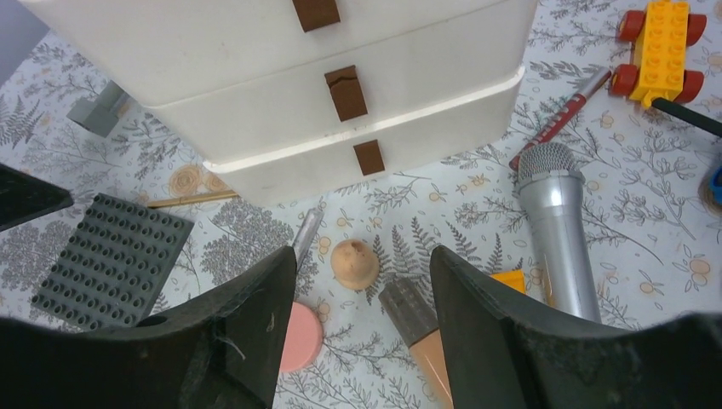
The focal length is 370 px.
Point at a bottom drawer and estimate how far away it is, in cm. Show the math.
Position in the image: (312, 168)
Opposite edges: (232, 188), (513, 103)
Apparent size = √((513 − 232)² + (188 − 103)²) = 294 px
Real size ≈ 24.8 cm
Distance = focal length × real size / apparent size = 370 × 24.8 / 294 = 31.2 cm
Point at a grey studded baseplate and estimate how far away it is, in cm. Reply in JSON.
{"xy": [99, 291], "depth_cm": 35.4}
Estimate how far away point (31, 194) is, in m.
0.261
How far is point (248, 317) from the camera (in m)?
0.090
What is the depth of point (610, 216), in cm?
30.1
